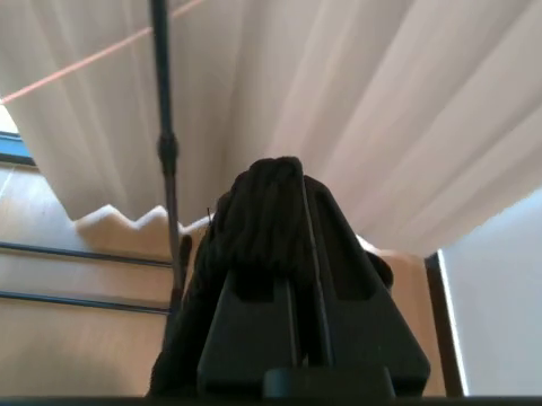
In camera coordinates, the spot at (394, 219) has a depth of 123.9 centimeters.
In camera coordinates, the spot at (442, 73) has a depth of 70.7 centimeters.
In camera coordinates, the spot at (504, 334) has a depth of 109.6 centimeters.
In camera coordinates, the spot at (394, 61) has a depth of 69.1 centimeters.
